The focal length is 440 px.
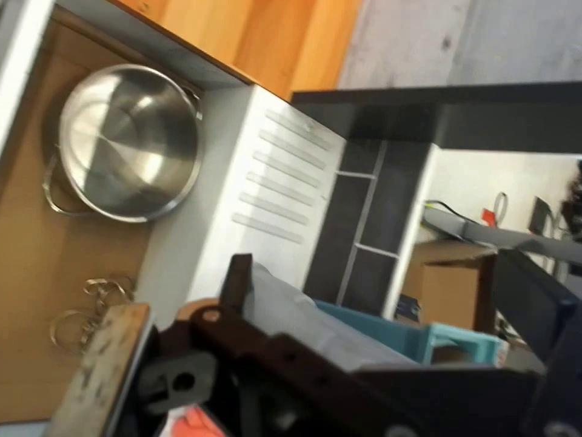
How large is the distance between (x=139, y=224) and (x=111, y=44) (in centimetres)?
15.4

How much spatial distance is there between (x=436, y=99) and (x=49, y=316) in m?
0.340

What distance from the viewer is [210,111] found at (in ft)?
1.328

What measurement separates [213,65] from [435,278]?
1173 mm

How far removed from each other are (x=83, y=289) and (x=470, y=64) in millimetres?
357

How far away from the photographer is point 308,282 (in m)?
0.417

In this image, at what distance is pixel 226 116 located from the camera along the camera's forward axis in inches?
15.02

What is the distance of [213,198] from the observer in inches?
14.42

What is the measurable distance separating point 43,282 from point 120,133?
0.135m

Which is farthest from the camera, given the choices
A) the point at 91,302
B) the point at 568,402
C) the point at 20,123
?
the point at 91,302

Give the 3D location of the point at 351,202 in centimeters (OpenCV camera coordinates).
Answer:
(5.6, -1.5, 40.7)

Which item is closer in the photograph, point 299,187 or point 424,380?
point 424,380

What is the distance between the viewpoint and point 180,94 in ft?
1.242

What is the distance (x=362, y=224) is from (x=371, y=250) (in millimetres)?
27

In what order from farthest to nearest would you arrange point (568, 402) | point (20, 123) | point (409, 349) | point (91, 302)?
point (91, 302), point (20, 123), point (409, 349), point (568, 402)

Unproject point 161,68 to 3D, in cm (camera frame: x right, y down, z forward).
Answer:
(-11.3, -13.1, 39.2)

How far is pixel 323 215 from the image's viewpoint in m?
0.423

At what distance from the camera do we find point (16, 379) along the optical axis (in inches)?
14.02

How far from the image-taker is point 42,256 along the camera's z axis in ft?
1.175

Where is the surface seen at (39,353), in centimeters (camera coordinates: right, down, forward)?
(-20.3, 10.9, 36.5)

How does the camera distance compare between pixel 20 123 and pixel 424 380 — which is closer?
pixel 424 380

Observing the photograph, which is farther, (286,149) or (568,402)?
(286,149)

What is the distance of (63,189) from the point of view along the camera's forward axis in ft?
1.188
